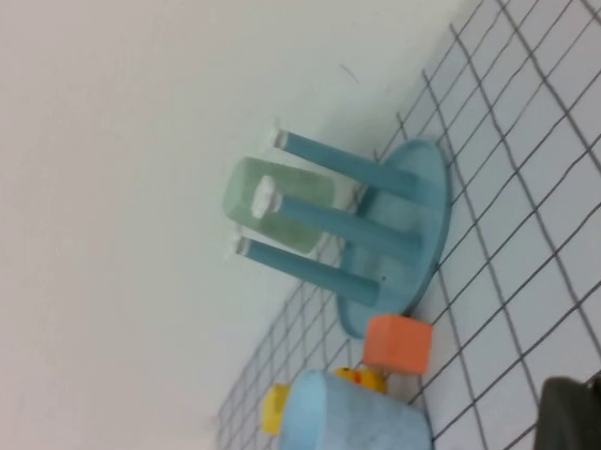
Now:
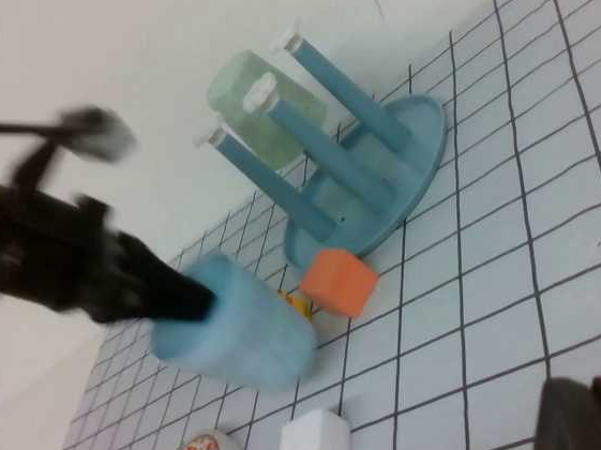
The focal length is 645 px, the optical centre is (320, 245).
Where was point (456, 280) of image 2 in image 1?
[501, 310]
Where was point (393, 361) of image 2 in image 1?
[471, 409]
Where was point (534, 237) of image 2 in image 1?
[557, 248]
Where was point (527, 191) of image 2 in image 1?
[537, 204]
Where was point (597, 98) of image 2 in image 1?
[571, 94]
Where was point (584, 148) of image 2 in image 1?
[574, 148]
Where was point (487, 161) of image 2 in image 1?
[493, 185]
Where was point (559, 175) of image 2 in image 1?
[561, 180]
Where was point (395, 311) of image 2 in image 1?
[457, 356]
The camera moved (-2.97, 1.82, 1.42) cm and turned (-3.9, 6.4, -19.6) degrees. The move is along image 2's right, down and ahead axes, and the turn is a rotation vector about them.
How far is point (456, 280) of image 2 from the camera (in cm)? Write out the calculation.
Match in image 1: (501, 310)
Lens distortion: small
Without the rotation = (501, 310) rotated by (3.9, -6.4, 19.6) degrees = (402, 309)
Shift in x = 402 - 456 = -54 px
Pixels from centre = 402 - 320 = 82 px
Depth = (focal length · move right - pixels from centre · move ahead) / shift = (645 · (-2.97) - 82 · 1.42) / (-54) = (-1915.65 - 116.44) / (-54) = -2032.09 / (-54) = 37.6 cm
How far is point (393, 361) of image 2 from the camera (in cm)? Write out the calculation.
Match in image 1: (471, 409)
Lens distortion: small
Without the rotation = (471, 409) rotated by (3.9, -6.4, 19.6) degrees = (342, 389)
Shift in x = 342 - 393 = -51 px
Pixels from centre = 342 - 320 = 22 px
Depth = (focal length · move right - pixels from centre · move ahead) / shift = (645 · (-2.97) - 22 · 1.42) / (-51) = (-1915.65 - 31.24) / (-51) = -1946.89 / (-51) = 38.2 cm
